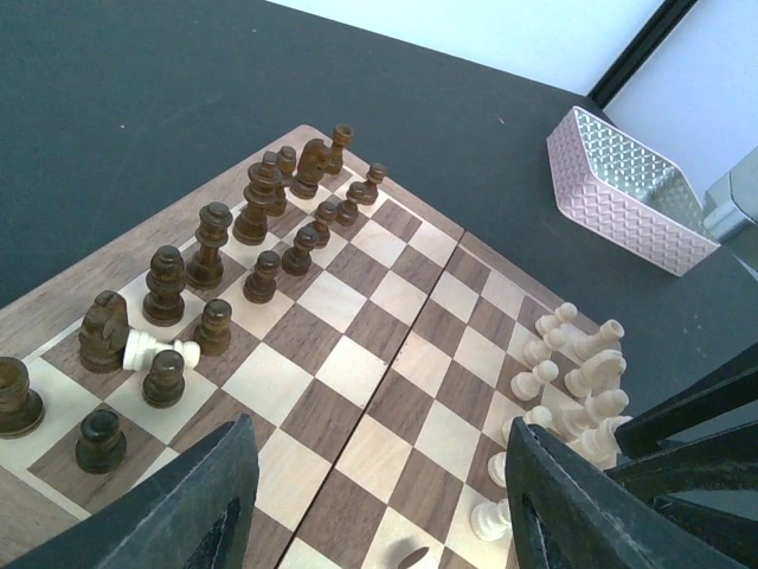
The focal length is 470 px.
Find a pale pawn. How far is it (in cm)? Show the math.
Location: (527, 382)
Endpoints: (513, 392), (558, 369)
Size in pixels = sqrt((558 - 513)**2 + (392 - 369)**2) = 51 px
Real size ~ 2.9 cm
Distance = focal length * real size / size in pixels = 470 * 2.9 / 51 = 26.7 cm
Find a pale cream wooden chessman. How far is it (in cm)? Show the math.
Location: (606, 364)
Endpoints: (567, 389), (622, 356)
Size in pixels = sqrt((622 - 567)**2 + (389 - 356)**2) = 64 px
Real size ~ 3.9 cm
Distance = focal length * real size / size in pixels = 470 * 3.9 / 64 = 28.6 cm
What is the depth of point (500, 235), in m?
0.406
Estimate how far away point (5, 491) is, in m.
0.147
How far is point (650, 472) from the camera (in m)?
0.157
